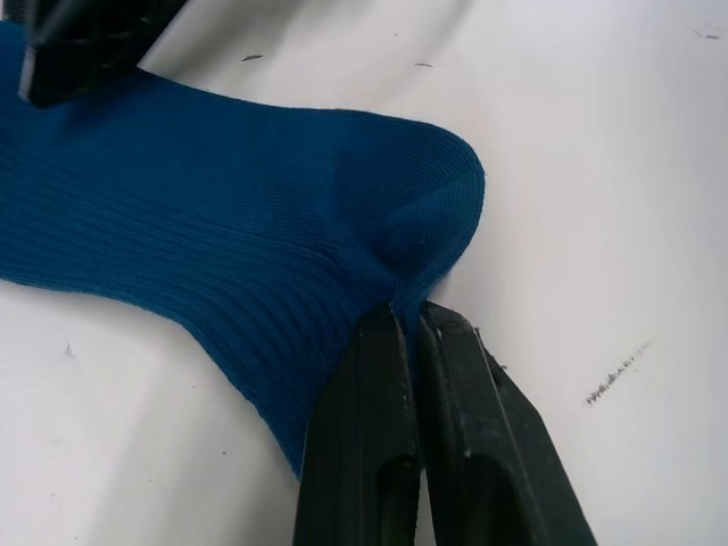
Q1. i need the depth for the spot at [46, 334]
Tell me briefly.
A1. 4.1 inches, roughly.

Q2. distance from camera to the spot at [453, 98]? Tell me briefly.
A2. About 5.5 inches from the camera.

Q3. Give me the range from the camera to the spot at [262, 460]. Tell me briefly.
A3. 3.5 inches or so.

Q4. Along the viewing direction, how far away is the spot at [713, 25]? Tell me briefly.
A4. Roughly 6.0 inches from the viewpoint.

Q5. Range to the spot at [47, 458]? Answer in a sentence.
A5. It's about 3.6 inches away.

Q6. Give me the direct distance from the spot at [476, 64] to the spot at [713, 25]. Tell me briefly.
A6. ~3.3 inches

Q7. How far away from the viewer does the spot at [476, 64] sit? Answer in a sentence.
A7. It's about 5.9 inches away.

